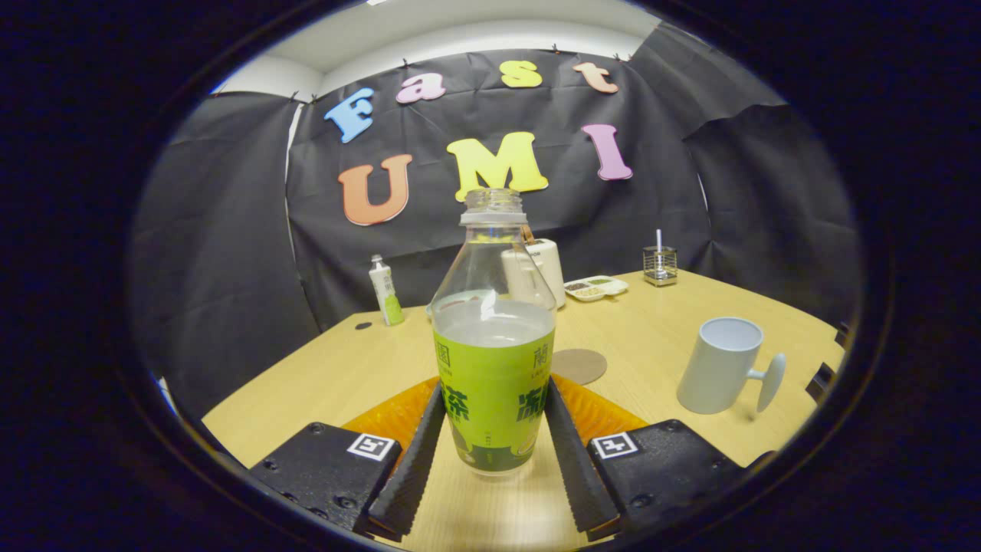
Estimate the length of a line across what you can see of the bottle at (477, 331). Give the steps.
Actual size ≈ 5.4 cm
Edge pixels: (434, 331), (553, 331)
Size in pixels = 553 − 434 = 119 px
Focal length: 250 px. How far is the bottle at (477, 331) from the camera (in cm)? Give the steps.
Depth = focal length × actual size / size in pixels = 250 × 5.4 / 119 = 11.3 cm
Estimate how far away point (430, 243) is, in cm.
80.7
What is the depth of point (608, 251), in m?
0.818
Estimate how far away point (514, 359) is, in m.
0.100
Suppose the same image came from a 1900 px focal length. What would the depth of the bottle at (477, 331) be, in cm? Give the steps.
Depth = focal length × actual size / size in pixels = 1900 × 5.4 / 119 = 86.2 cm
